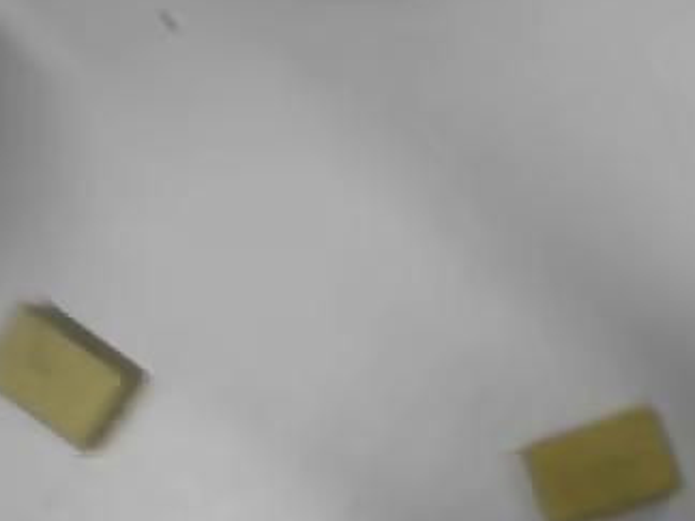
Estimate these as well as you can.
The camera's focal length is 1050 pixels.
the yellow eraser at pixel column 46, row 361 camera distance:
25.0 cm
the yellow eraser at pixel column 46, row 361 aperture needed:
3.3 cm
